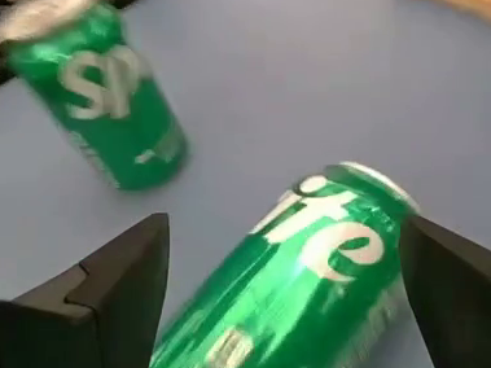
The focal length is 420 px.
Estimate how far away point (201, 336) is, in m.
0.14
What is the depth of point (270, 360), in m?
0.13
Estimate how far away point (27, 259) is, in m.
0.28
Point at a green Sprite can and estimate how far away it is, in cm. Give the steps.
Position in the image: (284, 320)
Edges: (230, 254), (359, 362)
Size in pixels = sqrt((359 - 230)**2 + (362 - 254)**2) = 168 px
Real size ~ 6.0 cm
Depth = focal length * real size / size in pixels = 420 * 6.0 / 168 = 15.0 cm
